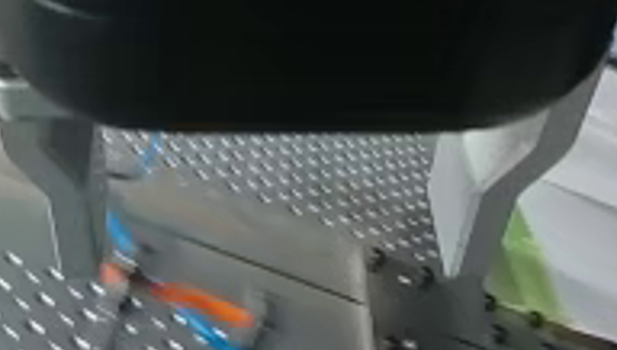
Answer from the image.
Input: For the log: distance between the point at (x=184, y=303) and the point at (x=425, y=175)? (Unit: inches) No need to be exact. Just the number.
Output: 11
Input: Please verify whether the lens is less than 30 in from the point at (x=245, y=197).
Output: yes
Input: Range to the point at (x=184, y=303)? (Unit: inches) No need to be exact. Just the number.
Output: 18
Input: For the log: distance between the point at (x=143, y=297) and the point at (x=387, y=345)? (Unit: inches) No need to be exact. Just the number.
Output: 5
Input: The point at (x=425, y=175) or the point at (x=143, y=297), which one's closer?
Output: point at (x=143, y=297)
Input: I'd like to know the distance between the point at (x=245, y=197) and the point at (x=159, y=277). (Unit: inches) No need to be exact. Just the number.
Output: 5
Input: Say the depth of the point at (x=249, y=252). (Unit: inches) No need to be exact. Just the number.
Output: 20
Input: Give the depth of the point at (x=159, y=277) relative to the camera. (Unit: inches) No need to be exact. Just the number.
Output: 18
